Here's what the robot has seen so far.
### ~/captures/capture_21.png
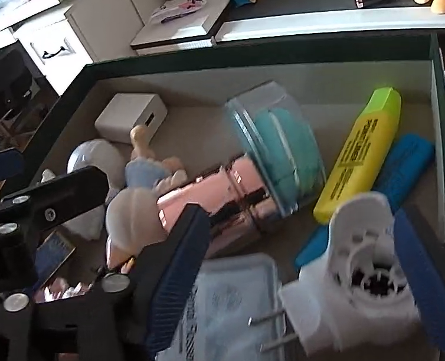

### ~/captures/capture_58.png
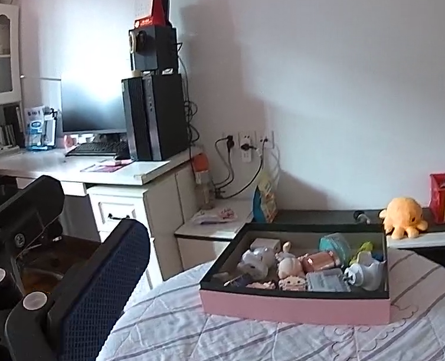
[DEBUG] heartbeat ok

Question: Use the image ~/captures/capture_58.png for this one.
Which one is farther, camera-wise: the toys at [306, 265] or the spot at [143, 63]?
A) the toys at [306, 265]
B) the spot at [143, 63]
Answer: B

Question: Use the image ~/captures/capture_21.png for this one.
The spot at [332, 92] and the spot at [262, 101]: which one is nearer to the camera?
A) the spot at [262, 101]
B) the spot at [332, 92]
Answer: A

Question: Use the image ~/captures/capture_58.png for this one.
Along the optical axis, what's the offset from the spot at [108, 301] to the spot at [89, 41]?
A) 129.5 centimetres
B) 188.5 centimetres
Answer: B

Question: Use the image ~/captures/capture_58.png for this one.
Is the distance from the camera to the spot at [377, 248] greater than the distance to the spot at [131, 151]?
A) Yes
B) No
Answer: B

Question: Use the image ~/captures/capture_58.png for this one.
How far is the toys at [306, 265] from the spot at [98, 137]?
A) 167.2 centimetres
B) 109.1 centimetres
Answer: A

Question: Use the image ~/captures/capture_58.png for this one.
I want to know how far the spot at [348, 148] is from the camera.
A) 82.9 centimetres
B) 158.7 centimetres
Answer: B

